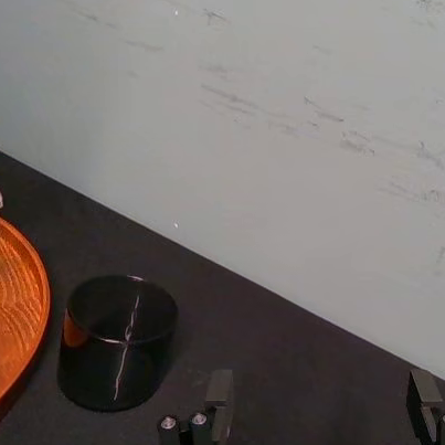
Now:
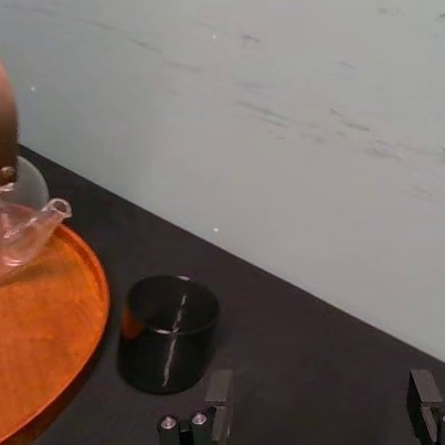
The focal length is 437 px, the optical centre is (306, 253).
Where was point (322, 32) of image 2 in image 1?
[295, 13]
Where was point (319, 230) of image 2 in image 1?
[288, 227]
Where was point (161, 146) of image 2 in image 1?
[115, 133]
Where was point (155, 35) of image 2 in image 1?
[108, 9]
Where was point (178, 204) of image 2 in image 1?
[133, 197]
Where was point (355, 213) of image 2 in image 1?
[326, 210]
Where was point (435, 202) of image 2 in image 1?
[411, 199]
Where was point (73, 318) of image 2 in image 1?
[6, 324]
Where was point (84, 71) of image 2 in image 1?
[26, 46]
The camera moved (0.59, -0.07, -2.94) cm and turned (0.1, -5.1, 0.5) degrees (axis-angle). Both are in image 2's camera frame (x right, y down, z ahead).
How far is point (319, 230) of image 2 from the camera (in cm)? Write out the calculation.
Match in image 1: (288, 227)
Lens distortion: small
Without the rotation = (288, 227) rotated by (-0.1, 5.1, -0.5) degrees = (327, 228)
Parallax in x = 327 - 319 = 8 px, too small to triangulate
Depth ≈ 45.5 cm
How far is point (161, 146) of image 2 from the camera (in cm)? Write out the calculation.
Match in image 1: (115, 133)
Lens distortion: small
Without the rotation = (115, 133) rotated by (-0.1, 5.1, -0.5) degrees = (159, 139)
Parallax in y = 139 - 146 = -7 px, too small to triangulate
Depth ≈ 49.8 cm
